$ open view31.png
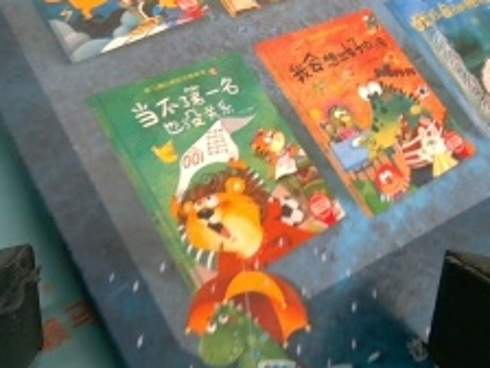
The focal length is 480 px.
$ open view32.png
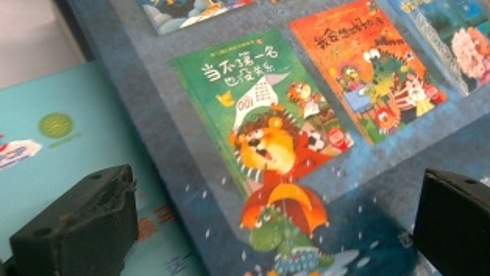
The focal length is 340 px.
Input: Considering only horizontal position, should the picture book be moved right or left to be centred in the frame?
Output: Left.
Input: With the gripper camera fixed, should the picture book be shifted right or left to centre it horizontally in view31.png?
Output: Left.
